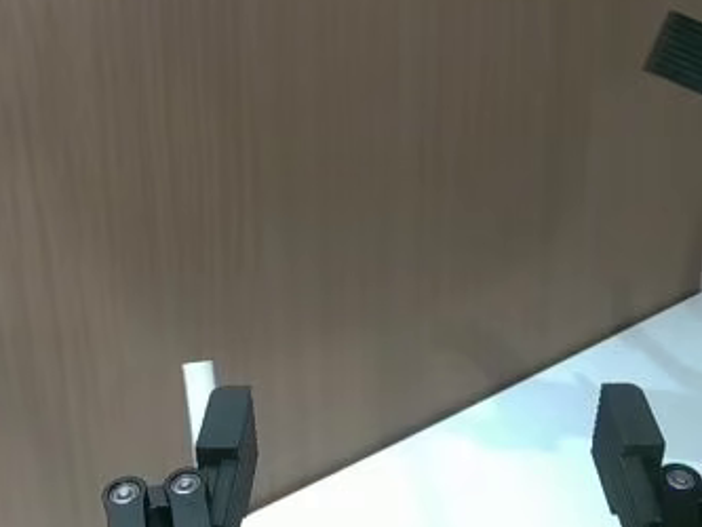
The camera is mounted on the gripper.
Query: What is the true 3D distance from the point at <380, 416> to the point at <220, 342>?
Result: 153 millimeters
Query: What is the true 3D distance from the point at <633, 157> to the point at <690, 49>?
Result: 504 millimeters
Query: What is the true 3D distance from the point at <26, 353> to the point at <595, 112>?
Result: 465 millimeters
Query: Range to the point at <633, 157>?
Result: 712 millimeters
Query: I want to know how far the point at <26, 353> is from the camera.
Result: 396 millimeters
